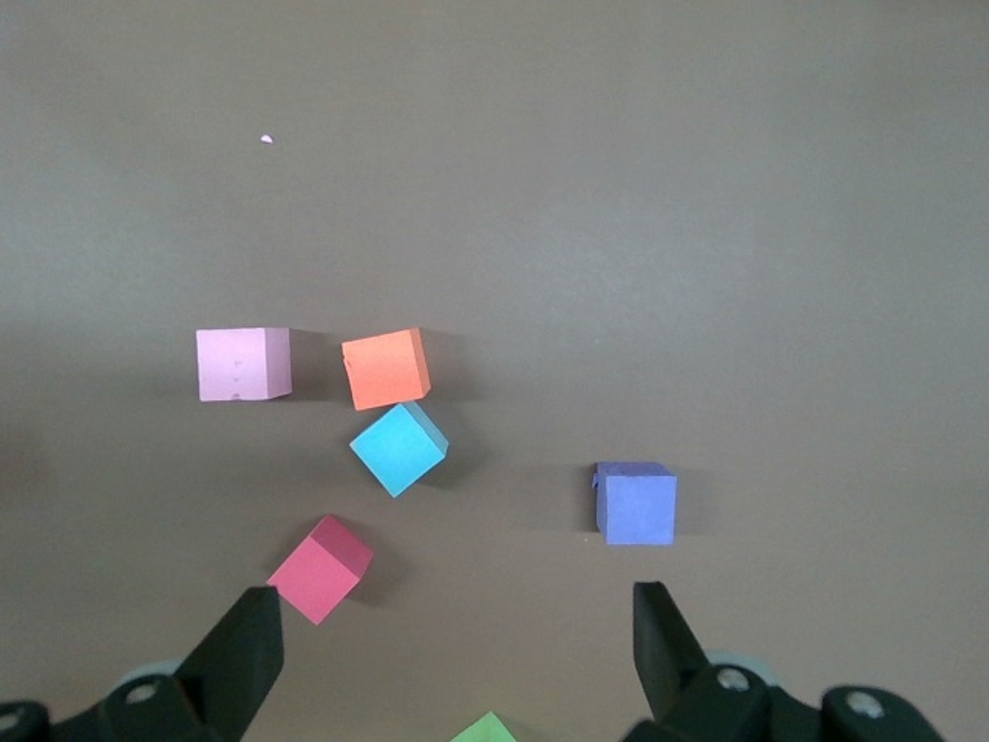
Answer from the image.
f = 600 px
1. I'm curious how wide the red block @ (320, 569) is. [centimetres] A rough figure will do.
8 centimetres
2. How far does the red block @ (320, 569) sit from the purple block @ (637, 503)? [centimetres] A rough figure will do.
28 centimetres
